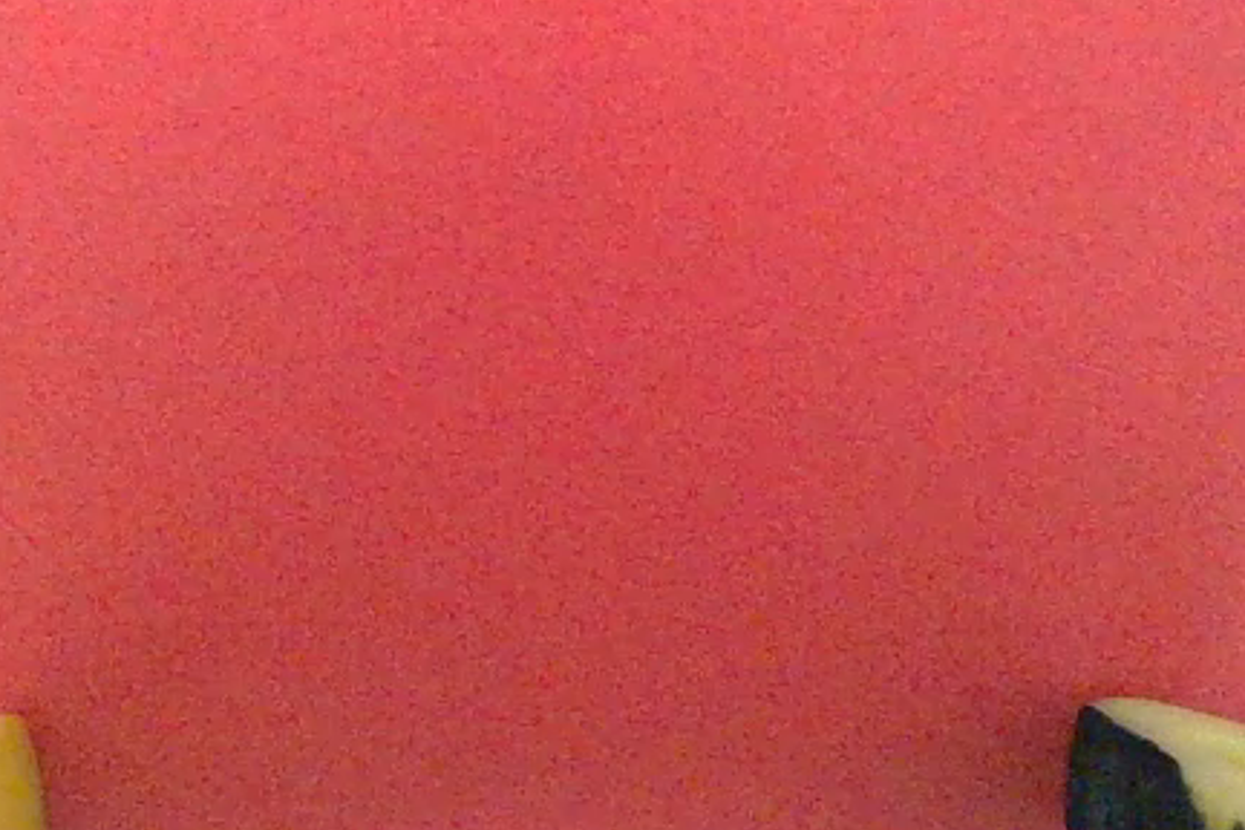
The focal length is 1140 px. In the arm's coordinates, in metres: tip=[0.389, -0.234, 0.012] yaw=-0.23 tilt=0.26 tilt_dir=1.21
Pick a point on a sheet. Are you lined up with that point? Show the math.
Sheet: at (560, 223)
Where the gripper would land: (559, 759)
Gap right in the image ≈ 0.001 m
Gap up in the image ≈ 0.044 m
Image right, in the arm's axes = (cos(yaw), sin(yaw)) = (cos(-0.23), sin(-0.23)) = (0.974, -0.228)
Image up, in the arm's axes = (-sin(yaw), cos(yaw)) = (0.228, 0.974)
Move = gap right · image right + gap up · image up = 0.001 · (0.974, -0.228) + 0.044 · (0.228, 0.974) = (0.011, 0.043) m
Goal = tip + move = (0.389, -0.234) + (0.011, 0.043) = (0.400, -0.191) m
Distance to move = √(0.011² + 0.043²) = 0.044 m
Lined up (within 0.02 m)? 0.044 ≥ 0.02, so no
